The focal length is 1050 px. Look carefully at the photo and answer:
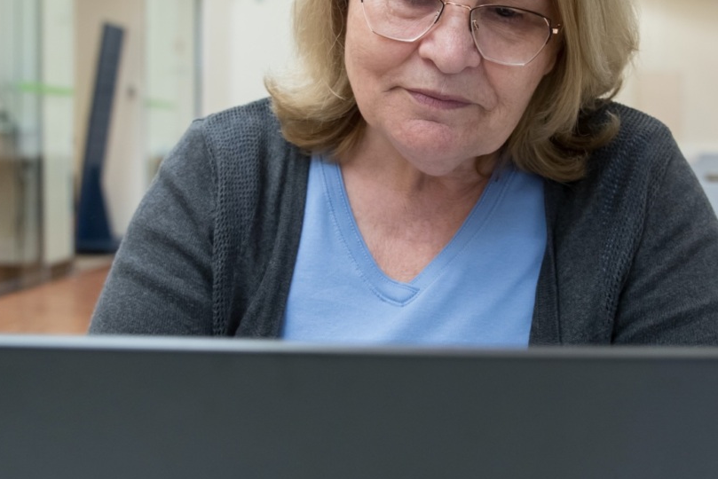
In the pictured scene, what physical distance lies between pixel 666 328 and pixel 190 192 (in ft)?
1.51

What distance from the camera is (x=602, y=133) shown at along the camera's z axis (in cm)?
103

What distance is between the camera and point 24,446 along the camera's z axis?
40cm

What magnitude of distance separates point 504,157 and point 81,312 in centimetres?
519

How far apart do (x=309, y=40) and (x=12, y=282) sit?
5.99 metres

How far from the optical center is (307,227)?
104 cm

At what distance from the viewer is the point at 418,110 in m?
0.98

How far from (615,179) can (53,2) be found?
659 centimetres

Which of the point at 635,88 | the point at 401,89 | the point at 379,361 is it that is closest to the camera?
the point at 379,361

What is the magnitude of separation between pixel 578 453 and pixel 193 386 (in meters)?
0.14

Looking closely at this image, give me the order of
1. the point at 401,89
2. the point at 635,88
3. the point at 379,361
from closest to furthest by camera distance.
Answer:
the point at 379,361 → the point at 401,89 → the point at 635,88

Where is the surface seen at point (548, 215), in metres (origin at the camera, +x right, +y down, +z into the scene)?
(0.19, -0.02, 1.02)

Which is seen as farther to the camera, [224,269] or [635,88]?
[635,88]

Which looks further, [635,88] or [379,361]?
[635,88]

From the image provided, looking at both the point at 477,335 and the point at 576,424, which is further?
the point at 477,335

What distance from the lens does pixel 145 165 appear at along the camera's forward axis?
381 inches

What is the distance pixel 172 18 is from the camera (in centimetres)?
1033

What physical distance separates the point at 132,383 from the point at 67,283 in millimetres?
7157

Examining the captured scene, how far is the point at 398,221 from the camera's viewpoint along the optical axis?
1082 mm

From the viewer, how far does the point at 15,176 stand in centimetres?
667

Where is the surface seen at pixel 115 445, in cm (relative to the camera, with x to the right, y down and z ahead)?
(-9, 8, 40)

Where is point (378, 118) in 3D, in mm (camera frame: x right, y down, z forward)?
(20, -116, 1006)

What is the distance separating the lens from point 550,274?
0.99m
